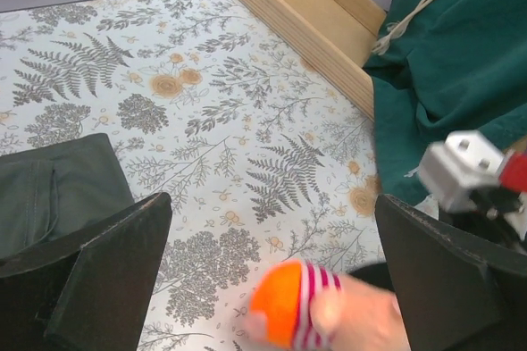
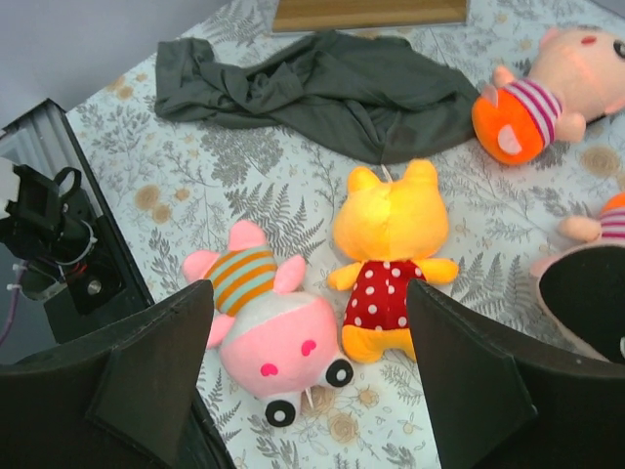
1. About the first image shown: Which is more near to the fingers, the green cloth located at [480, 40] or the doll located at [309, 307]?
Between the green cloth located at [480, 40] and the doll located at [309, 307], the closer to the fingers is the doll.
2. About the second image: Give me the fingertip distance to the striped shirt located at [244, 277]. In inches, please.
Measured from the fingertips, the striped shirt located at [244, 277] is 10.1 in away.
